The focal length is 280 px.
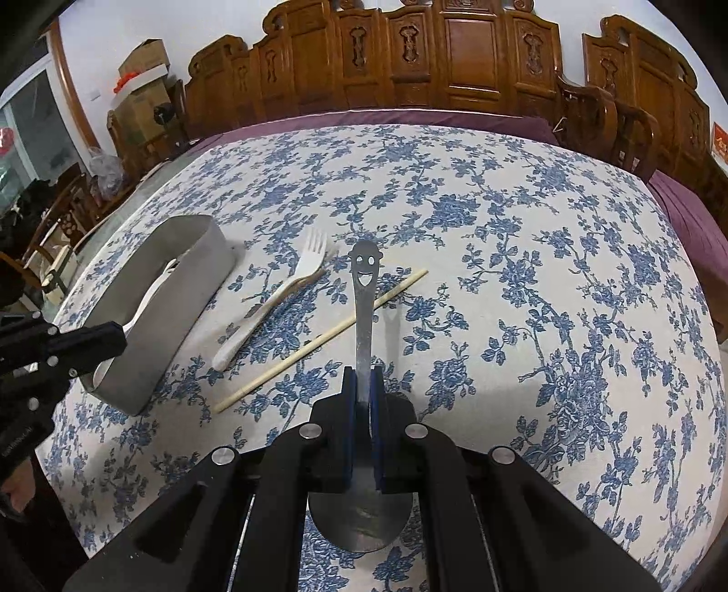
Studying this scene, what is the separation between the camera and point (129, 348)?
0.540 ft

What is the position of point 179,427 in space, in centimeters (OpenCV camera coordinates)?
(-14.2, 9.4, 17.0)

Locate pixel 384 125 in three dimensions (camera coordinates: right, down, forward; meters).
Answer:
(0.042, -0.351, 0.458)

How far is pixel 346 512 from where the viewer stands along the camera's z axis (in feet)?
0.282

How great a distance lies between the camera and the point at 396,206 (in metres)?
0.281

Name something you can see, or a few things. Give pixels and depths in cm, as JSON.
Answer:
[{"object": "floral tablecloth", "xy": [523, 283], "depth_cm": 19.7}, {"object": "metal spoon", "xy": [362, 310], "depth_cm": 14.4}]

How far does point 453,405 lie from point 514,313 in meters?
0.084

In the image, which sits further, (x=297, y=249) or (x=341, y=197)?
(x=341, y=197)

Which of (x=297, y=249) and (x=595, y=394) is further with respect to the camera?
(x=297, y=249)

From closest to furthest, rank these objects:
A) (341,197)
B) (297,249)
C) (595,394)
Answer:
1. (595,394)
2. (297,249)
3. (341,197)

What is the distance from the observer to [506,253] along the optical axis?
0.218m

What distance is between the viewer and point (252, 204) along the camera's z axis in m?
0.346

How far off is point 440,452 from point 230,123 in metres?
1.812

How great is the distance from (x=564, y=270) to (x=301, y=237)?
0.832ft

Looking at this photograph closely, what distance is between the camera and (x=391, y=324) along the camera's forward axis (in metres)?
0.196

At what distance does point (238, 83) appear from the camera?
1.061 m

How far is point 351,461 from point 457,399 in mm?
106

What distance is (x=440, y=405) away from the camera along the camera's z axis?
0.514 ft
